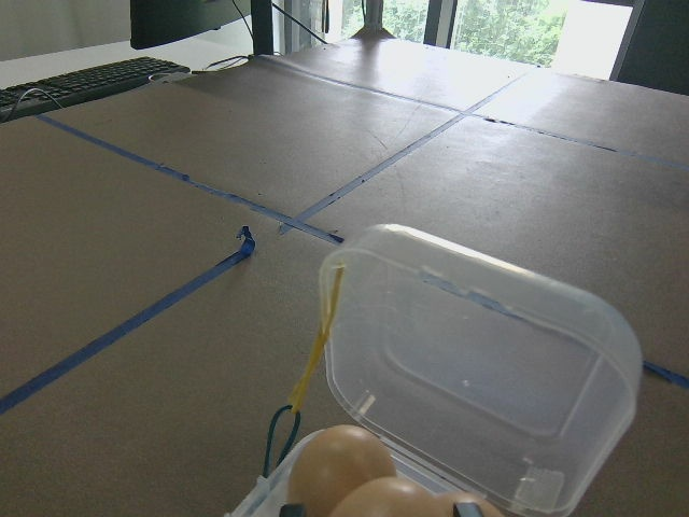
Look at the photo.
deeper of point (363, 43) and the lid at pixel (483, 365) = Point (363, 43)
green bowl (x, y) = Green bowl not visible
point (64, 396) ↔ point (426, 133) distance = 52.0 centimetres
